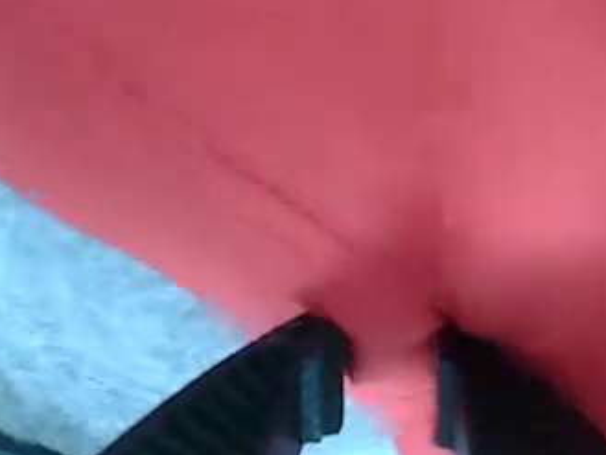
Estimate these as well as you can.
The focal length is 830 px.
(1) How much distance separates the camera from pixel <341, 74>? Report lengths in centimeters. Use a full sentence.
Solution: Pixel <341, 74> lies at roughly 9.5 cm from the camera.
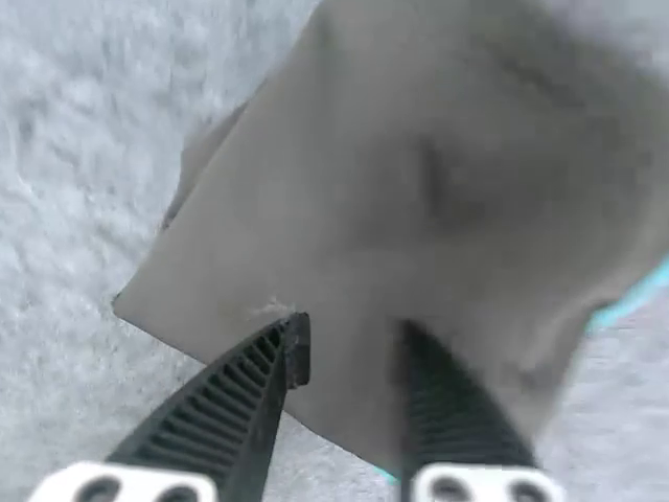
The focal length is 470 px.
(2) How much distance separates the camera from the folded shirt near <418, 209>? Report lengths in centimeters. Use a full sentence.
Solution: The folded shirt near <418, 209> lies at roughly 19.1 cm from the camera.
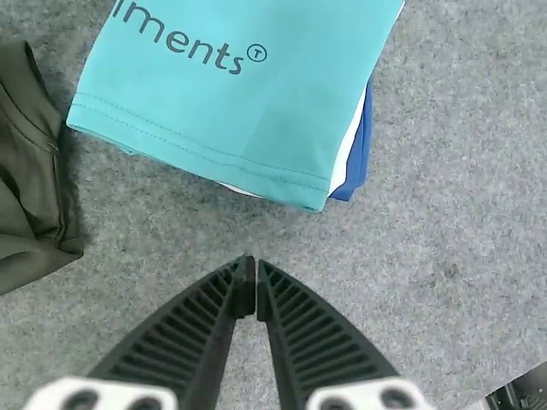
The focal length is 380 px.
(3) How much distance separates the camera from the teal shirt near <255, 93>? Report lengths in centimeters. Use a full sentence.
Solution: The teal shirt near <255, 93> lies at roughly 21.3 cm from the camera.
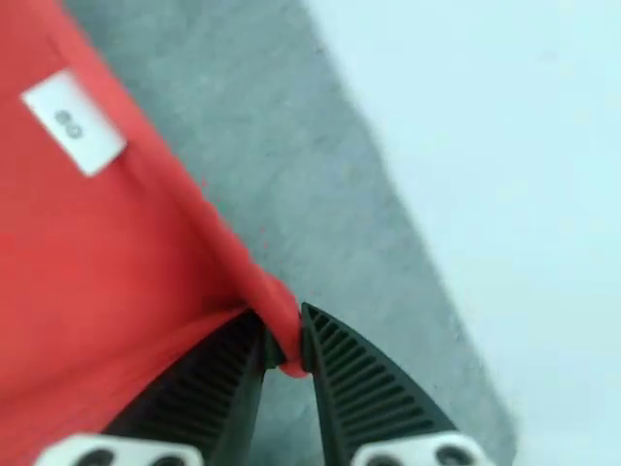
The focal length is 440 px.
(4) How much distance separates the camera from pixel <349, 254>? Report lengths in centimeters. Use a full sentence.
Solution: Pixel <349, 254> lies at roughly 32.3 cm from the camera.
